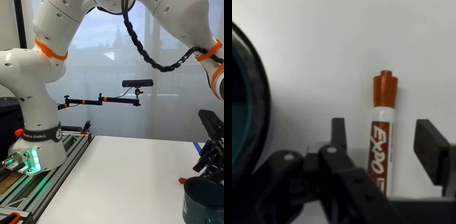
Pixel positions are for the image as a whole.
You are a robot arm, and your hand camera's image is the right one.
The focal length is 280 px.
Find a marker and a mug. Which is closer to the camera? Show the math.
Marker: at (385, 92), depth ≈ 21.2 cm
Mug: at (255, 92), depth ≈ 11.8 cm
Depths: 11.8 < 21.2
Closer to the camera: mug
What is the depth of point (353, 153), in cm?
21.6
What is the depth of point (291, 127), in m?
0.213
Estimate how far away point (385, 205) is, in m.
0.083
